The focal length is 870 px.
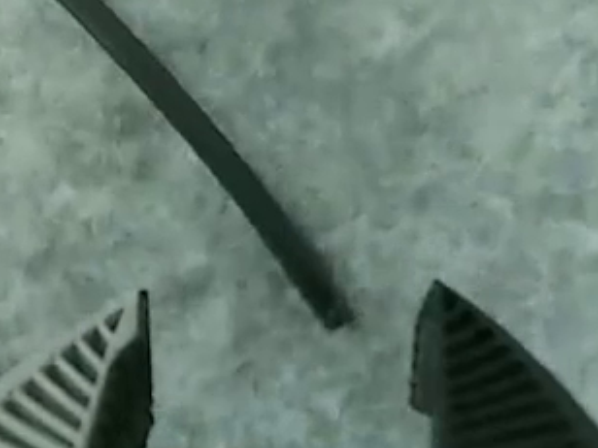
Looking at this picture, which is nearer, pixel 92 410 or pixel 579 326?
pixel 92 410

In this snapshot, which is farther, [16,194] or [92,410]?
[16,194]

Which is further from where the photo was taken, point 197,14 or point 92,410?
point 197,14

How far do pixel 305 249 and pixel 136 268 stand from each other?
0.092 feet

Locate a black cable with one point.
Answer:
(109, 28)

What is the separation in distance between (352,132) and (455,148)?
17 mm

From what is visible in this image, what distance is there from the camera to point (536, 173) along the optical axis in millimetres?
150

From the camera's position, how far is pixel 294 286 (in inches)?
5.74

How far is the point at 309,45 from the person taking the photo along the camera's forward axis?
0.14 meters

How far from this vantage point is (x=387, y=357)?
148 mm

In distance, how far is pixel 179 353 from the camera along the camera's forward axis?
0.474ft

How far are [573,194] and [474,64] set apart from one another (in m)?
0.03

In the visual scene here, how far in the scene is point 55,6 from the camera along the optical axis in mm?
141

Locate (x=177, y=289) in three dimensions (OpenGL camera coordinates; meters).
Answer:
(-0.020, -0.011, -0.144)

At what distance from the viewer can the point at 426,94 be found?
0.484ft

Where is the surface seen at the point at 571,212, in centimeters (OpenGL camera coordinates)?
(4.6, 0.2, -15.1)

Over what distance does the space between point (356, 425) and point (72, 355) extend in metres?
0.06

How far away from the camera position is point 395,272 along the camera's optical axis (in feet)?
0.48
